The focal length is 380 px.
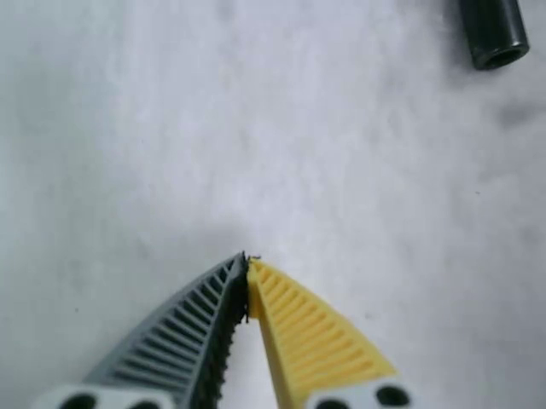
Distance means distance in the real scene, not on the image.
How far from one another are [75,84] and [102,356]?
0.330 feet

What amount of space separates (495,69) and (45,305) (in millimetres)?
183

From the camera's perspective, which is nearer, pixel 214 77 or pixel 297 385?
pixel 297 385

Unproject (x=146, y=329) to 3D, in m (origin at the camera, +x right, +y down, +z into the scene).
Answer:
(-0.031, 0.030, 0.092)

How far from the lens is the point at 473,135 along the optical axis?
0.455ft

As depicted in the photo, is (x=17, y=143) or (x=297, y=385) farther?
(x=17, y=143)

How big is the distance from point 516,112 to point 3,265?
19.3cm

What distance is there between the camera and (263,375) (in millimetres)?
132

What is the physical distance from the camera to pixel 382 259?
0.136 m

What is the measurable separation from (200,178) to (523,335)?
0.410ft

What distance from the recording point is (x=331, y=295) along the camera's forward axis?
13.5 cm

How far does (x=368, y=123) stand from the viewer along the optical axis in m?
0.141

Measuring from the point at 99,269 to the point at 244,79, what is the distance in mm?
87

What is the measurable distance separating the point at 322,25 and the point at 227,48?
3.7 cm

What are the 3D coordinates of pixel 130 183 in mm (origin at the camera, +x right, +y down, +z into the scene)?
(-53, -8, 142)

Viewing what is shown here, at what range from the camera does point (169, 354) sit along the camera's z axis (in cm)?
8.8

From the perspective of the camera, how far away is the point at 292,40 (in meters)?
0.145

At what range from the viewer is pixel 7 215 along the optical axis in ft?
0.467

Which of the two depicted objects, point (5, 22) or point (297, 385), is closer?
point (297, 385)

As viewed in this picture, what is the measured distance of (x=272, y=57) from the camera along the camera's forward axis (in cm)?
14.5

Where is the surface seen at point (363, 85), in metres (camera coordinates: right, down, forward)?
(0.033, -0.044, 0.142)
